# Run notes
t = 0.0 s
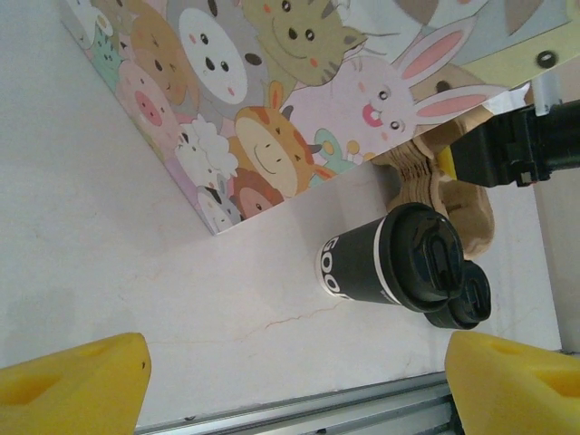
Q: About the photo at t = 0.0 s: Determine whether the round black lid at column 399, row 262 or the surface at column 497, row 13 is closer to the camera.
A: the surface at column 497, row 13
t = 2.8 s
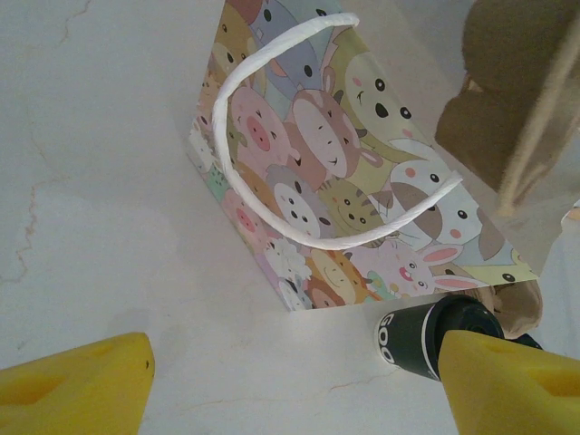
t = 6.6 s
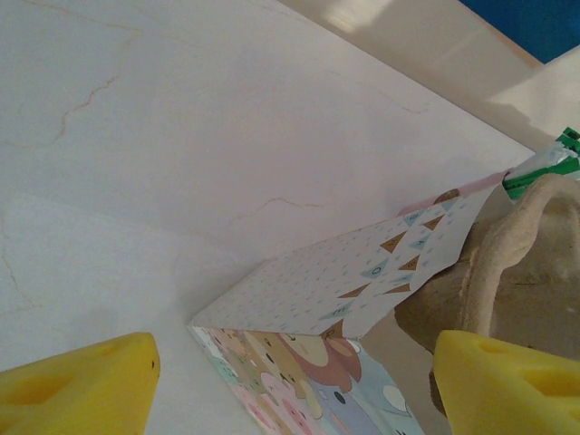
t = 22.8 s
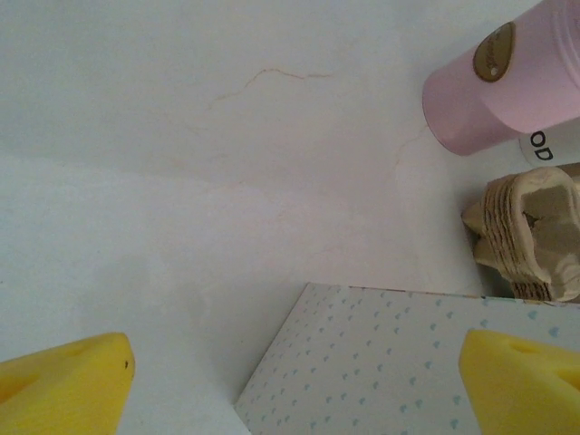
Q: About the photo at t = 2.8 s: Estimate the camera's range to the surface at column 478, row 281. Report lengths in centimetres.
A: 17.5cm
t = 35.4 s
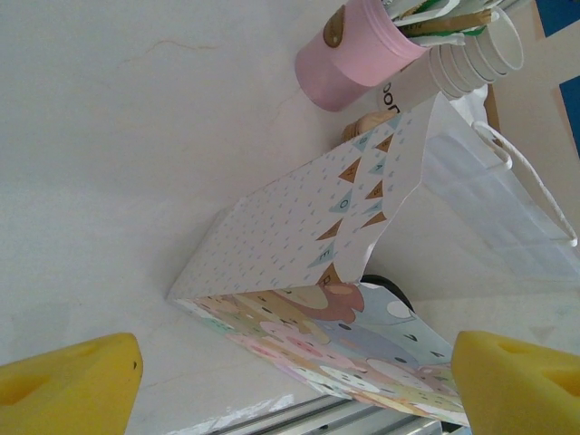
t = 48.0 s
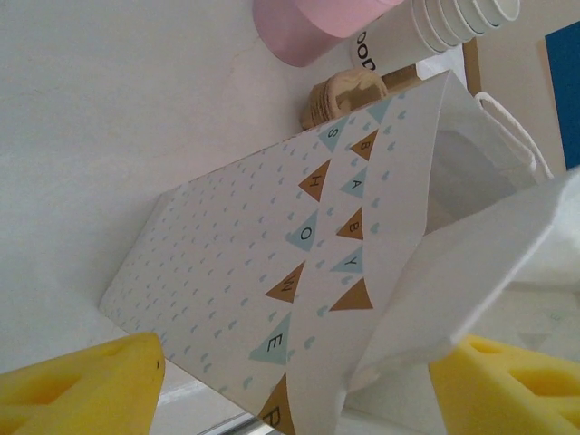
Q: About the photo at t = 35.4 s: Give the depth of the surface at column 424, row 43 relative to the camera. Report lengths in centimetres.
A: 39.0cm
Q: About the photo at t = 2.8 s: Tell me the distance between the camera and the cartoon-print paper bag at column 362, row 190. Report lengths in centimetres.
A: 19.9cm
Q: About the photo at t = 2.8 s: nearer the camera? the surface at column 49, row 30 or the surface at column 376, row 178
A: the surface at column 376, row 178
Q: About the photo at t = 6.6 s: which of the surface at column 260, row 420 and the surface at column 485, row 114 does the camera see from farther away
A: the surface at column 485, row 114
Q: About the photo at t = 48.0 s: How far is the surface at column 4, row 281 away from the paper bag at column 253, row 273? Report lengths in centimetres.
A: 21.8cm
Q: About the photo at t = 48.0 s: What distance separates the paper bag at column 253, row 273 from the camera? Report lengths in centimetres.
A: 13.1cm
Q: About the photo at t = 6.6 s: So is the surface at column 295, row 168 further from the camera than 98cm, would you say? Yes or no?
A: no
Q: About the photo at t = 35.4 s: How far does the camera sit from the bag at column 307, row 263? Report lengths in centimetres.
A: 15.3cm
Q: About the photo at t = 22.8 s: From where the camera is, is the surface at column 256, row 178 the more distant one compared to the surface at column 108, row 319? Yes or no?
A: yes
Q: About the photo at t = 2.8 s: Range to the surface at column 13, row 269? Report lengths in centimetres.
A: 29.9cm
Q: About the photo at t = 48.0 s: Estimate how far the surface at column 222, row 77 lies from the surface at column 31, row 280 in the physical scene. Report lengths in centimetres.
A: 25.4cm
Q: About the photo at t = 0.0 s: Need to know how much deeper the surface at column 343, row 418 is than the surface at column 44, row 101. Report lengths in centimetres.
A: 8.4cm
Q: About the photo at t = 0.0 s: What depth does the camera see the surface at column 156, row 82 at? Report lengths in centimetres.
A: 23.4cm
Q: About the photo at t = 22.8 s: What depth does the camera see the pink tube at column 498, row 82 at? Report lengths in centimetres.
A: 31.0cm
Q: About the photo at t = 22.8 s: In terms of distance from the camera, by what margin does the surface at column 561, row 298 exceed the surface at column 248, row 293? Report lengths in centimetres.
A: 4.6cm
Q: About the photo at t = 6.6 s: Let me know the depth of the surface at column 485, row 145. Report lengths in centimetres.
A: 65.1cm
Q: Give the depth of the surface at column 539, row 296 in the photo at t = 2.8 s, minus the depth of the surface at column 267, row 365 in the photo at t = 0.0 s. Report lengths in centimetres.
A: 12.6cm
